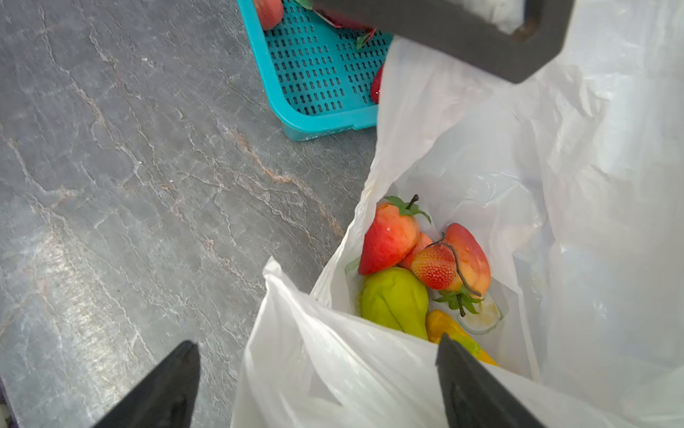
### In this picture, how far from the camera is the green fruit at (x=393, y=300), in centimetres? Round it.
Roughly 27 cm.

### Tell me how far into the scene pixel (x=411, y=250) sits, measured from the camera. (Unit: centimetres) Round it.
Roughly 29 cm.

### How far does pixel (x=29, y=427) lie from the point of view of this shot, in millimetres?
It's about 216 mm away.

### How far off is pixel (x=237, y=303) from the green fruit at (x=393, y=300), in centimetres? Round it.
Around 15 cm, point to point.

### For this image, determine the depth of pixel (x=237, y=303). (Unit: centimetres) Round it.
28 cm.

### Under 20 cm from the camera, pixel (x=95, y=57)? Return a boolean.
False

